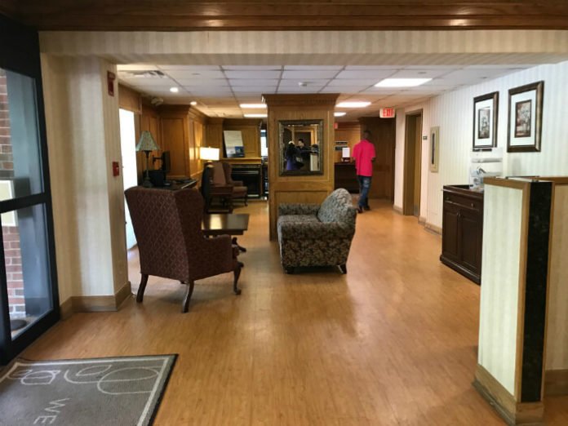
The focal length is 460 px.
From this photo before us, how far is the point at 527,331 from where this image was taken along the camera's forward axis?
2.23 metres

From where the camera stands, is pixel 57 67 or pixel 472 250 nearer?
pixel 57 67

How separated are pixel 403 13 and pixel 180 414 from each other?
3089mm

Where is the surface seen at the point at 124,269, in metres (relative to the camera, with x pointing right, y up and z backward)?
(-1.48, -0.53, -4.24)

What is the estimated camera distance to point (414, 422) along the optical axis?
2348mm

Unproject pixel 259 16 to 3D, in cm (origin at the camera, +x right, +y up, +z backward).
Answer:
(-18, 145, -338)

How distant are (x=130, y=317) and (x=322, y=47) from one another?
8.84 feet

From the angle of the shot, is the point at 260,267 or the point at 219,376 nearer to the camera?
the point at 219,376

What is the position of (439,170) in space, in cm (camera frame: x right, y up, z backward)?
(251, 69, -738)

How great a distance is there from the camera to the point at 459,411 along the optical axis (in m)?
2.43

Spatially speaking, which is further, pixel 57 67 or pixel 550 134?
pixel 550 134

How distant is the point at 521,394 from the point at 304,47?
8.91ft

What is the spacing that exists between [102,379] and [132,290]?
1853 millimetres

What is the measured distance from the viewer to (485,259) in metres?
2.54

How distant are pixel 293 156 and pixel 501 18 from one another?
12.4 ft

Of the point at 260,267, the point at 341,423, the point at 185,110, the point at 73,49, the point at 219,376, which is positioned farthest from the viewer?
the point at 185,110

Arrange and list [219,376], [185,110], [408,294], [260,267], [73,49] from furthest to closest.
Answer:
[185,110], [260,267], [408,294], [73,49], [219,376]

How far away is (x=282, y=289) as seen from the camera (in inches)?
181

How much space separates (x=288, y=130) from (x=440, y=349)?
4.35 metres

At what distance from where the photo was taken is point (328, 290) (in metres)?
4.56

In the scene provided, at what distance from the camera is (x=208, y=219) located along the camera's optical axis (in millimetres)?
5766

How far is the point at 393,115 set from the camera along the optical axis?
955cm

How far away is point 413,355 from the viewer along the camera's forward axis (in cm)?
311
